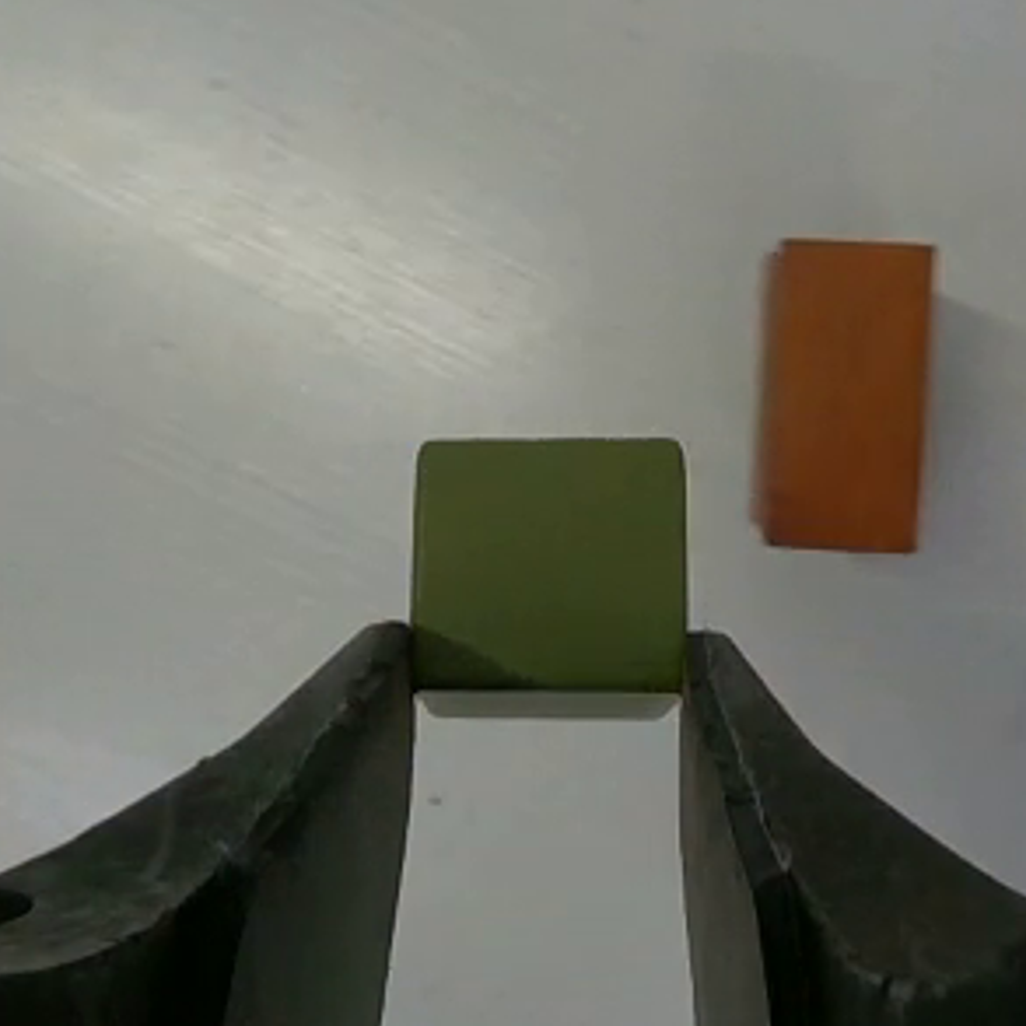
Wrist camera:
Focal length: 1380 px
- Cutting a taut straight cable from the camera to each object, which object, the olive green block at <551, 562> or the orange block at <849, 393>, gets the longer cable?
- The orange block
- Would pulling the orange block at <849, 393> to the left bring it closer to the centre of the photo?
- Yes
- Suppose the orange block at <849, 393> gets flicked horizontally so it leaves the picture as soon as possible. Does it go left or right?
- Right
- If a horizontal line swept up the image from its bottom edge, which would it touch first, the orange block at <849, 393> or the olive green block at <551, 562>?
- The olive green block
